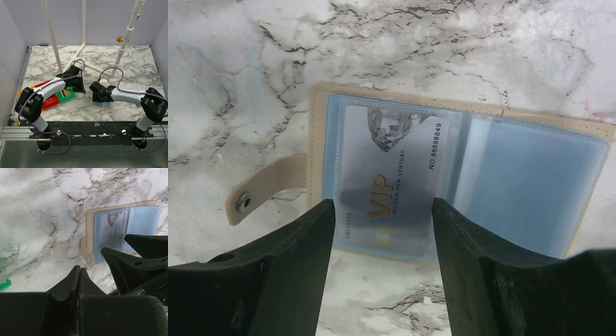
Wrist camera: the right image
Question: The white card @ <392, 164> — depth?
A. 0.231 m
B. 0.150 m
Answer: B.

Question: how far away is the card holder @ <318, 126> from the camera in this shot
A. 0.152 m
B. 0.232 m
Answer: A.

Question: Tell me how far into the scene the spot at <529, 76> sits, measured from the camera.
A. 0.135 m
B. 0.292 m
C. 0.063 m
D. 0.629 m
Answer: A.

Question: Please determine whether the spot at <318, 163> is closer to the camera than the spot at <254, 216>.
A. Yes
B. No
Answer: A.

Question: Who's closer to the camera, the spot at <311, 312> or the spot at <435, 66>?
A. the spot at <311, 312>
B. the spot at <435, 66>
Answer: A.

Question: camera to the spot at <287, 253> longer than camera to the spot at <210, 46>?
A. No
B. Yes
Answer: A.

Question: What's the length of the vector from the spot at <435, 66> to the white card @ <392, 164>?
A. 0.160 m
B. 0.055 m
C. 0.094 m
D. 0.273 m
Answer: B.

